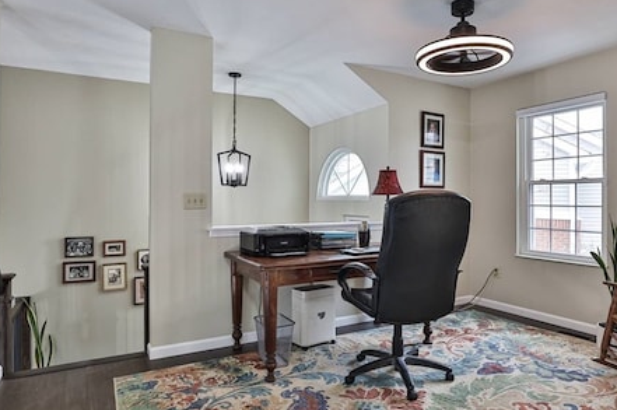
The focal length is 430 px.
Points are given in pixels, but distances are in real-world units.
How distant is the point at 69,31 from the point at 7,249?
86.9 inches

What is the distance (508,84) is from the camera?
162 inches

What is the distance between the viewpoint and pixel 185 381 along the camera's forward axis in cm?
276

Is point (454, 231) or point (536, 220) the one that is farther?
point (536, 220)

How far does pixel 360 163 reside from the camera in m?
4.80

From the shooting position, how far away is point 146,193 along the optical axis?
486 centimetres

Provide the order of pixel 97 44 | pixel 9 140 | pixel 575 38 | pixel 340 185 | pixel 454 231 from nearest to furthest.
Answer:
pixel 454 231 → pixel 575 38 → pixel 97 44 → pixel 9 140 → pixel 340 185

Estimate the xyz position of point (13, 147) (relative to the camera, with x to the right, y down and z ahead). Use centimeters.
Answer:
(-276, -54, 434)

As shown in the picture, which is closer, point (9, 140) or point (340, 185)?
point (9, 140)

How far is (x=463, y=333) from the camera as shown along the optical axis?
3479 millimetres

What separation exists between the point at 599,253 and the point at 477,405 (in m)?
1.96

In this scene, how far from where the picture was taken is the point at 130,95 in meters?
4.77

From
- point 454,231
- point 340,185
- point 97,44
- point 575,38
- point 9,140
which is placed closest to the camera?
point 454,231

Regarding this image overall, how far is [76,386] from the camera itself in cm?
274

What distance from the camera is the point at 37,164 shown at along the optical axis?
4.42 meters

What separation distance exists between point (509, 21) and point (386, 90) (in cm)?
142

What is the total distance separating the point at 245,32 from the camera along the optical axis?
3.34 m

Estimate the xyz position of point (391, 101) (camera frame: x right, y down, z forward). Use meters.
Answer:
(0.82, -1.02, 4.13)

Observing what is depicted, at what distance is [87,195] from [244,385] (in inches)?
115

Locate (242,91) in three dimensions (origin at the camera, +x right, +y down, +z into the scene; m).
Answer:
(-0.78, -1.38, 5.29)

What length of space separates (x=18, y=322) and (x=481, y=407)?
13.0 feet

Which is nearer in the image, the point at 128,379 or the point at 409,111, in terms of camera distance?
the point at 128,379

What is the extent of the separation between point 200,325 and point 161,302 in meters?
0.34
